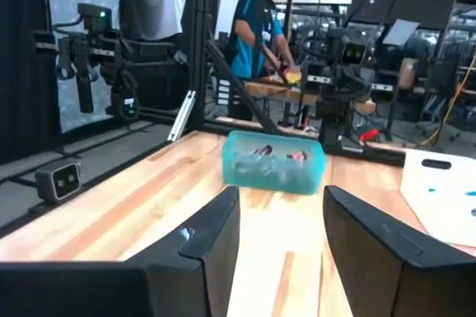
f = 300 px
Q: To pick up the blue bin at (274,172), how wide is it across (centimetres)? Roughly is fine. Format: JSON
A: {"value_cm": 17}
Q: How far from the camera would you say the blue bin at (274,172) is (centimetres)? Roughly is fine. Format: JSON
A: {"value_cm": 51}
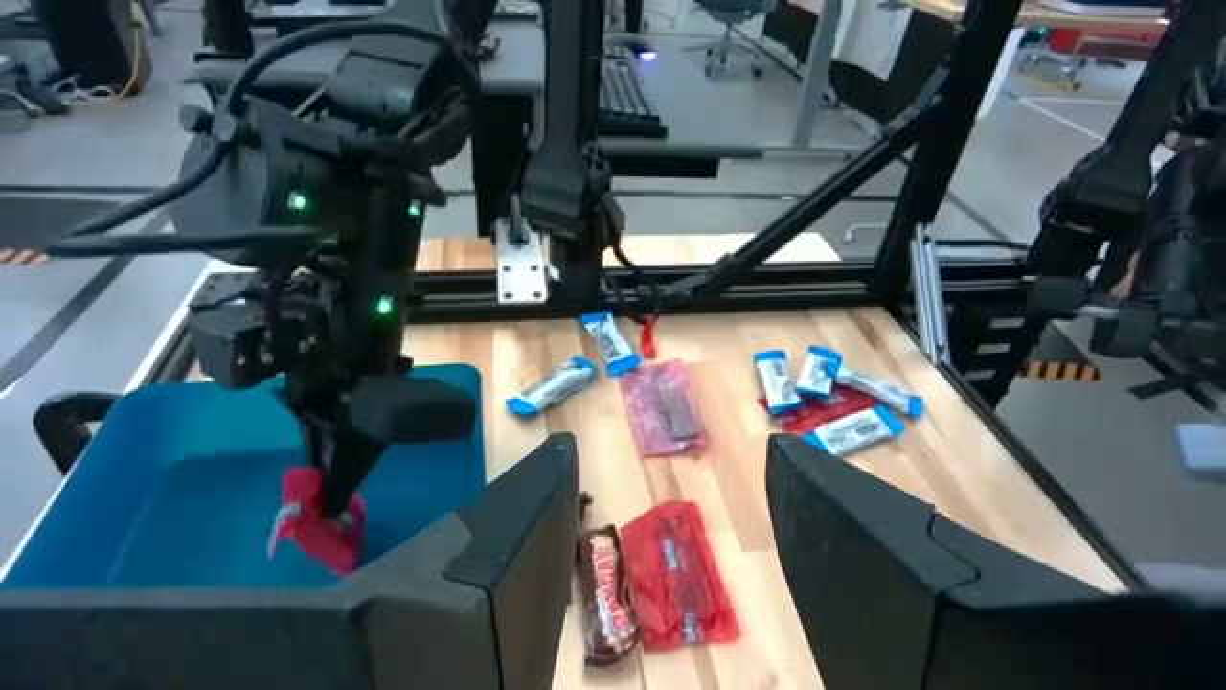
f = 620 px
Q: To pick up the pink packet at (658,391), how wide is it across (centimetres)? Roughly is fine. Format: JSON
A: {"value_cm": 6}
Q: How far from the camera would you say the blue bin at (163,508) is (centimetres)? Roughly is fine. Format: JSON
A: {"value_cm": 44}
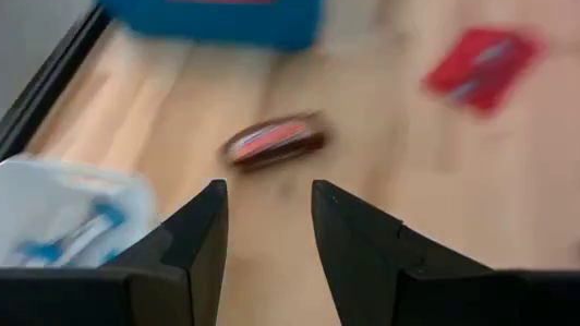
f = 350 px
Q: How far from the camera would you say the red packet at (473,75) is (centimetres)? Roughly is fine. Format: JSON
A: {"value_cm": 32}
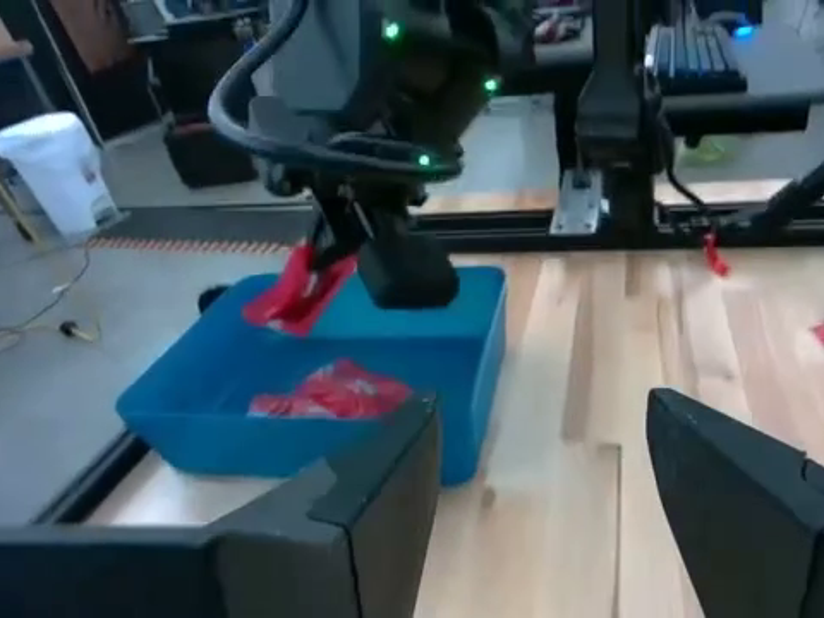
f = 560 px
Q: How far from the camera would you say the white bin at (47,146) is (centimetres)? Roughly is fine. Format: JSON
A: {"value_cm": 316}
